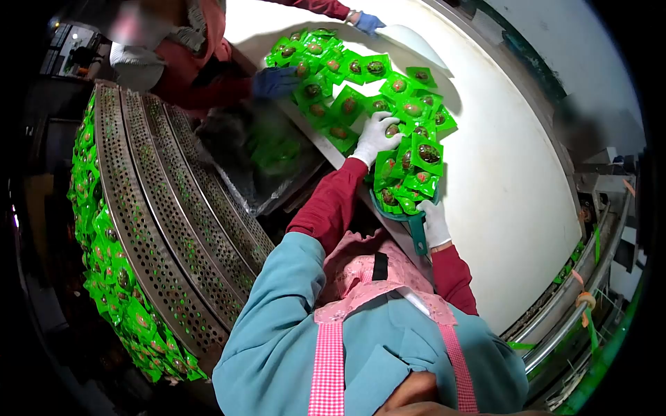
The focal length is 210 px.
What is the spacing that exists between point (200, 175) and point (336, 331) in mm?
793

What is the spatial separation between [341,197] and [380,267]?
17.6 cm

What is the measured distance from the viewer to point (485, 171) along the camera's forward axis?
465 mm

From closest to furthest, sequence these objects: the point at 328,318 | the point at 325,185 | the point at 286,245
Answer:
the point at 328,318 → the point at 286,245 → the point at 325,185

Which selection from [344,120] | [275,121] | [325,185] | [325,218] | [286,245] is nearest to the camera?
[286,245]

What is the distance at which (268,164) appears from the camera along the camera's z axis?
0.811 meters

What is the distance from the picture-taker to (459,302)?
1.082 feet

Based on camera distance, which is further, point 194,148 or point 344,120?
point 194,148

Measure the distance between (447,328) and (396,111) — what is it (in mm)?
482

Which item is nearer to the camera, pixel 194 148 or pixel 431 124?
pixel 431 124

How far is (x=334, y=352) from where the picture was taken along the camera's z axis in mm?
181

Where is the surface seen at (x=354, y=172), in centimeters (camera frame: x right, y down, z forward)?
(5.4, -5.9, 43.2)

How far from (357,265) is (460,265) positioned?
231 millimetres

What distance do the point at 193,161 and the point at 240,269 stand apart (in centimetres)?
48.9

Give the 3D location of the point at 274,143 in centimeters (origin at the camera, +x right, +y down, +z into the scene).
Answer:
(-20.5, -22.7, 79.0)

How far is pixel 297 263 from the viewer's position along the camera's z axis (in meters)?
0.298

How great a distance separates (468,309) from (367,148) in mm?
416

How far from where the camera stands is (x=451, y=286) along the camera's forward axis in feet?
1.138

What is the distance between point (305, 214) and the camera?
1.261ft

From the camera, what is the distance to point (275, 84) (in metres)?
0.522

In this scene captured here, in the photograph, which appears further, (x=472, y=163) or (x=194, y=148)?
(x=194, y=148)

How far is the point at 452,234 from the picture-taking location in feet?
1.742

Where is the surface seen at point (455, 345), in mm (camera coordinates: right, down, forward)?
(152, 171, 175)
